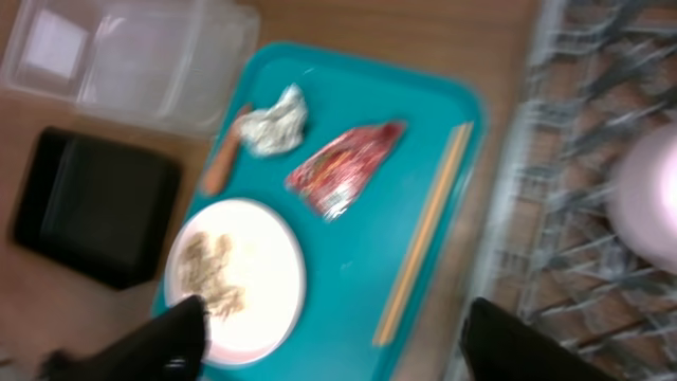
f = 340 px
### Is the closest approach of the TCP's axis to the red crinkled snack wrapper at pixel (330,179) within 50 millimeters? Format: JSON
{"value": false}

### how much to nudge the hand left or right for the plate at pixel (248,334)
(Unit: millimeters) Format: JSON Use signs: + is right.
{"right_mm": -103}

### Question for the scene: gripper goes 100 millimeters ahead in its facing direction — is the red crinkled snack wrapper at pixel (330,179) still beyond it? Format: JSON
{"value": true}

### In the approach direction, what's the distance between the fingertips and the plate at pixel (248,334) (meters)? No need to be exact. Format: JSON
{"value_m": 0.22}

